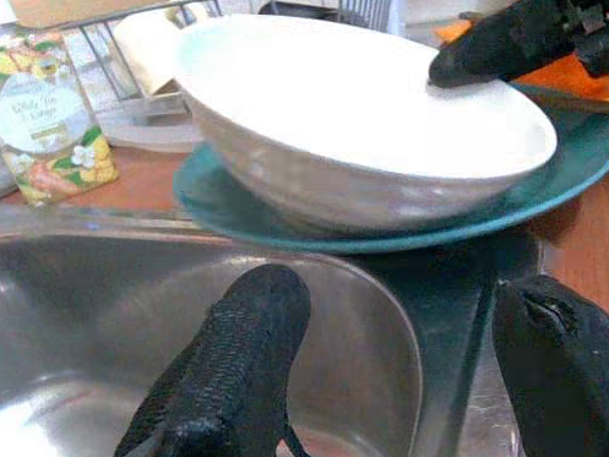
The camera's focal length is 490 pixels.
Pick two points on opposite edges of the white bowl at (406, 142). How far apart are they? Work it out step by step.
Real size ≈ 13.2 cm
Edges: (184, 93), (532, 171)
Apparent size = sqrt((532 - 184)^2 + (171 - 93)^2) = 357 px
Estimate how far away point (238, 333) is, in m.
0.072
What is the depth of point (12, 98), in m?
0.356
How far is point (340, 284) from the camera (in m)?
0.242
